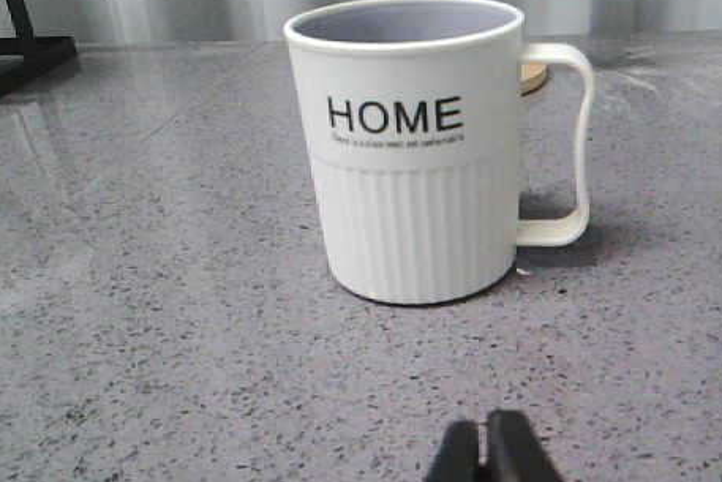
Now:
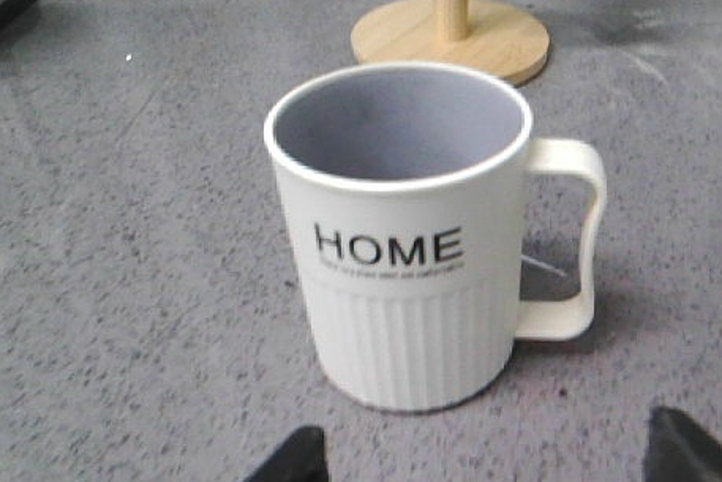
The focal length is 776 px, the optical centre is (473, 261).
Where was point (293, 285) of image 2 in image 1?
[307, 226]
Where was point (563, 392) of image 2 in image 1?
[562, 291]
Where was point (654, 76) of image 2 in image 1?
[646, 87]
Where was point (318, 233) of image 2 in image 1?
[330, 106]
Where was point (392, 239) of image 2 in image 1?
[398, 103]
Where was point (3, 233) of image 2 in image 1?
[38, 199]
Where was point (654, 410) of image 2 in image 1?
[650, 298]
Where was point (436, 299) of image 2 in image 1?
[439, 173]
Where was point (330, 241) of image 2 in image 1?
[342, 112]
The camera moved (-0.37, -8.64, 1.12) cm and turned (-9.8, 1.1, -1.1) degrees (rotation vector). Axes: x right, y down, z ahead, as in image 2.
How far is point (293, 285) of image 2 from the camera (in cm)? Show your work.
In image 1: (307, 226)
Lens distortion: small
Without the rotation = (307, 226) rotated by (9.8, -1.1, 1.1) degrees = (289, 87)
Shift in y = 87 - 285 = -198 px
Pixels from centre = 87 - 261 = -174 px
Depth = (focal length · move down - pixels from centre · move ahead) / shift = (776 · (-8.64) - (-174) · 1.12) / (-198) = (-6704.64 - (-194.88)) / (-198) = -6509.76 / (-198) = 32.9 cm
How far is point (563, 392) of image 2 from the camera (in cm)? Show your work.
In image 1: (562, 291)
Lens distortion: small
Without the rotation = (562, 291) rotated by (9.8, -1.1, 1.1) degrees = (548, 159)
Shift in y = 159 - 392 = -233 px
Pixels from centre = 159 - 261 = -102 px
Depth = (focal length · move down - pixels from centre · move ahead) / shift = (776 · (-8.64) - (-102) · 1.12) / (-233) = (-6704.64 - (-114.24)) / (-233) = -6590.4 / (-233) = 28.3 cm
